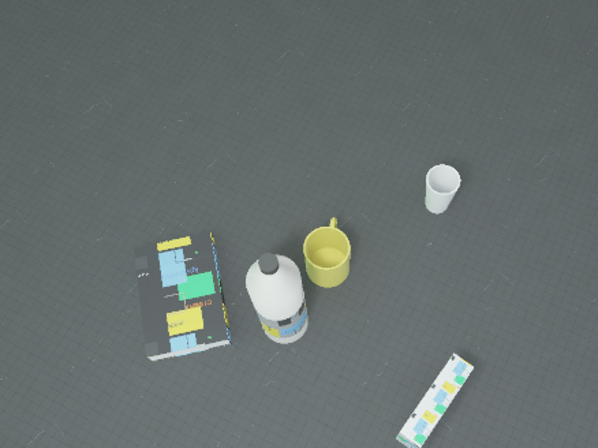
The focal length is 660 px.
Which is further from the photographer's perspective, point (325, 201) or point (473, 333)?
point (325, 201)

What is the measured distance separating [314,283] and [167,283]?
28.2 cm

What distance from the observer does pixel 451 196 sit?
1.269 meters

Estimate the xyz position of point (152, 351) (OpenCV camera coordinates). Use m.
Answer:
(-0.268, 0.234, 1.233)

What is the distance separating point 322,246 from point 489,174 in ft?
1.276

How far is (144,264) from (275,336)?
0.976 ft

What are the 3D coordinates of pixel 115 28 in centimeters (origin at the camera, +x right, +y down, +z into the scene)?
(-42.6, -45.6, 160.0)

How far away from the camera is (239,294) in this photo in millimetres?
1306

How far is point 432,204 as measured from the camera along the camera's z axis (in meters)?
1.315

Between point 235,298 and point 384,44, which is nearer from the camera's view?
point 235,298

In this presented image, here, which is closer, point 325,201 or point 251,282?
point 251,282

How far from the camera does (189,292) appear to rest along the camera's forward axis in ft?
4.186

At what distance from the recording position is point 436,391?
111.4cm

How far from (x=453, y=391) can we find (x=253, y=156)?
64.7cm

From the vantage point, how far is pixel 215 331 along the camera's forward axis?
1.241 meters

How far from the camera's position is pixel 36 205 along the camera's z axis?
4.644 ft

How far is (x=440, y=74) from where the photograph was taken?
149.4 centimetres
